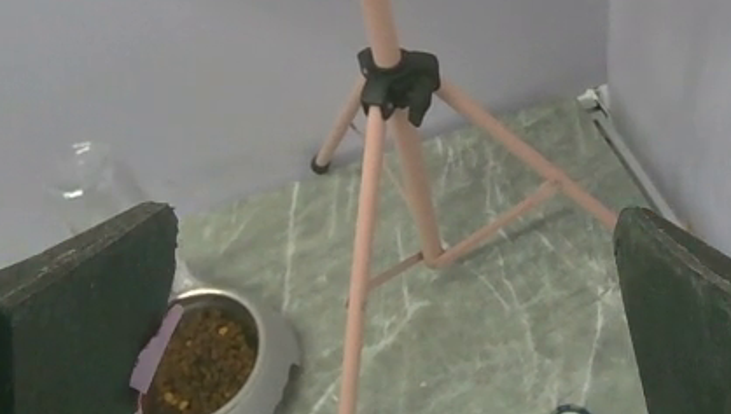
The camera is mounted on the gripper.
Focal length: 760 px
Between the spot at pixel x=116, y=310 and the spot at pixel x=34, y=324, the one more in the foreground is the spot at pixel x=34, y=324.
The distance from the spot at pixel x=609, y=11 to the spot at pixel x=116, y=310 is 74.1 centimetres.
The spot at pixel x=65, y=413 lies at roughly 11.2 centimetres from the camera.
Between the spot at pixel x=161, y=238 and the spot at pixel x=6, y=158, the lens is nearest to the spot at pixel x=161, y=238.
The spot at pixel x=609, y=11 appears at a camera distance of 76.9 centimetres.
